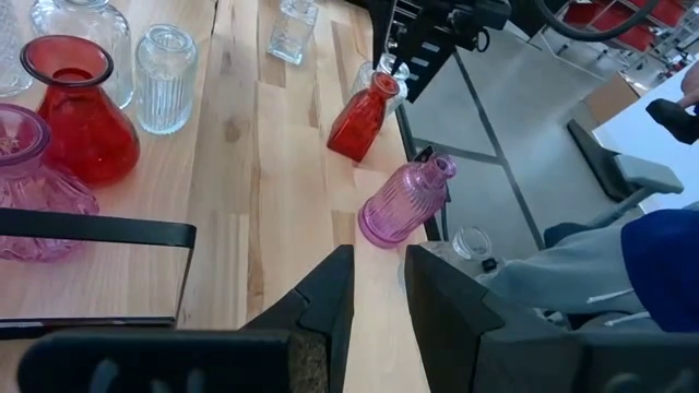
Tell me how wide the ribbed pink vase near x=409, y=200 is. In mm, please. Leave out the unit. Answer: 58
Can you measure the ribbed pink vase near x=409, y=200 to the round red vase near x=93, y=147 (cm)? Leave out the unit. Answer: 27.0
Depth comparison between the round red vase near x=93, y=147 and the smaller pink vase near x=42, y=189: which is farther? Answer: round red vase
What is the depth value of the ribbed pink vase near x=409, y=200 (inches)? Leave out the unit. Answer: 14.3
